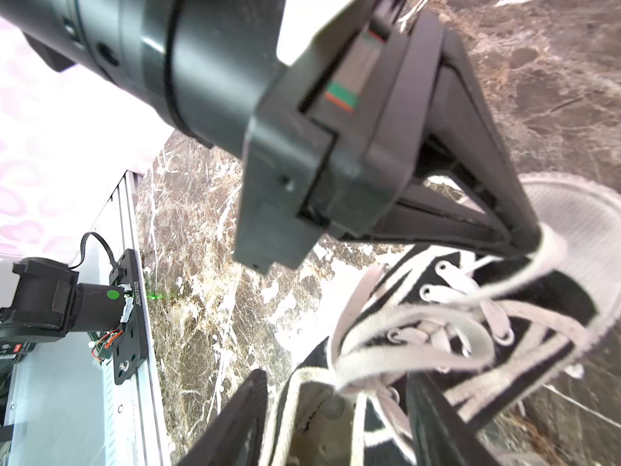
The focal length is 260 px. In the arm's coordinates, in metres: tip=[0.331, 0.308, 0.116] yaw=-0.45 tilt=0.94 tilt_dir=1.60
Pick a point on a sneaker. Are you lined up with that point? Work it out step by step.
Sneaker: at (485, 322)
Where the gripper would land, going straight down: (359, 375)
Offset right in the picture ≈ 0.048 m
Offset up in the picture ≈ 0.020 m
Picture right, in the arm's axes = (cos(yaw), sin(yaw)) = (cos(-0.45), sin(-0.45)) = (0.900, -0.435)
Picture up, in the arm's axes = (-sin(yaw), cos(yaw)) = (0.435, 0.900)
Move = offset right * picture right + offset up * picture up = 0.048 * (0.900, -0.435) + 0.020 * (0.435, 0.900) = (0.052, -0.003) m
Target = tip + move = (0.331, 0.308) + (0.052, -0.003) = (0.383, 0.305) m
Length of the move = sqrt(0.052^2 + (-0.003)^2) = 0.052 m
Lined up (within 0.02 m)? 0.052 >= 0.02, so no
